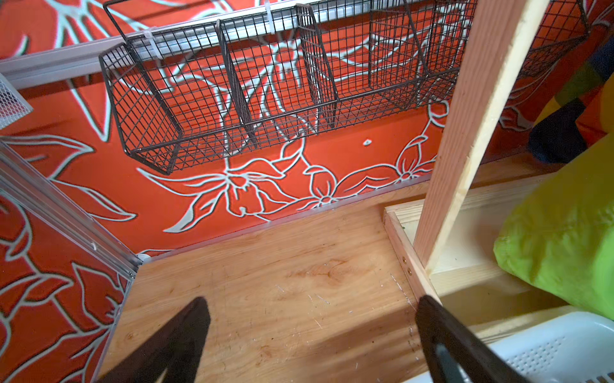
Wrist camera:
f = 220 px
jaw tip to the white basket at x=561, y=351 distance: 15in.
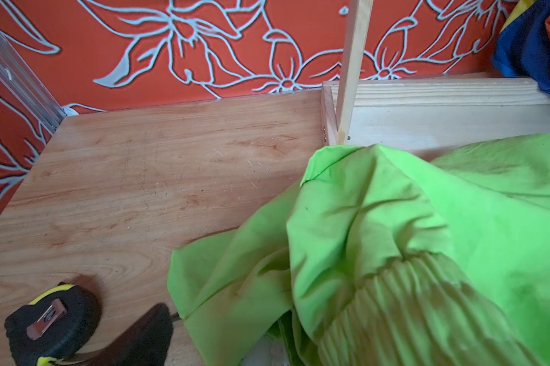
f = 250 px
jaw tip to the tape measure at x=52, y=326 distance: 12in.
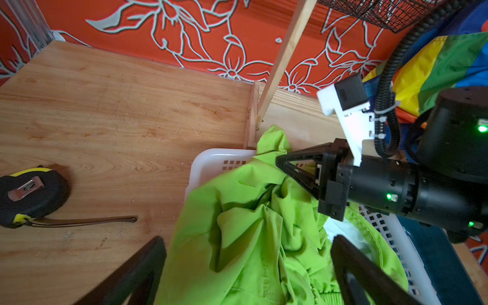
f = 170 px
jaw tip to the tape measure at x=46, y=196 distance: 12in.
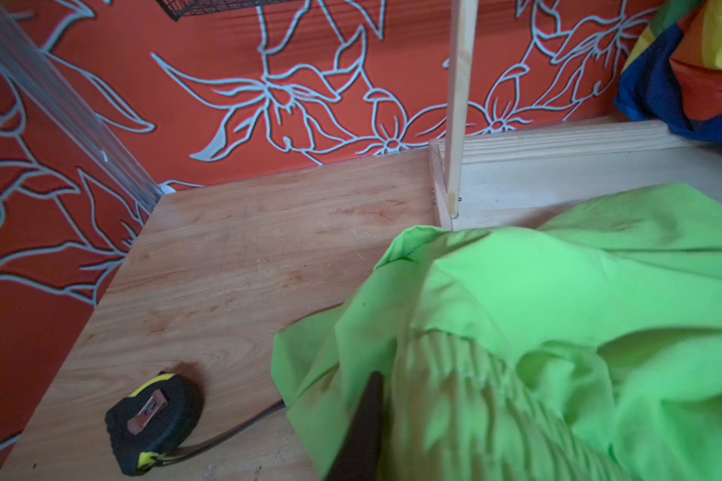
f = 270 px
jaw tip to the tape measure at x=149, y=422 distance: 12in.
